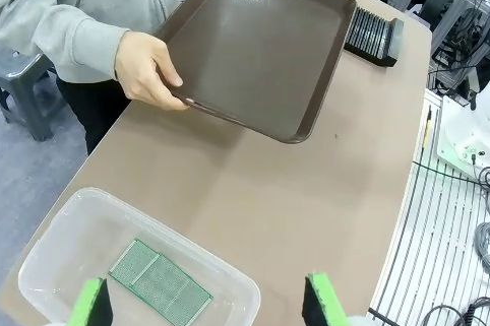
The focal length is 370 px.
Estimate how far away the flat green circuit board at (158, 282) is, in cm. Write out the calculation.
Actual size ≈ 16.3 cm
Opposite edges: (122, 254), (199, 314)
Size in the image = √((199 - 122)² + (314 - 254)²) = 98 px
Distance from the camera = focal length × actual size / size in the image = 370 × 16.3 / 98 = 61.5 cm
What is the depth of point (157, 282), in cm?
58.4
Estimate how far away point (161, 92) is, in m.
0.473
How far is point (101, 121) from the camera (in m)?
0.866
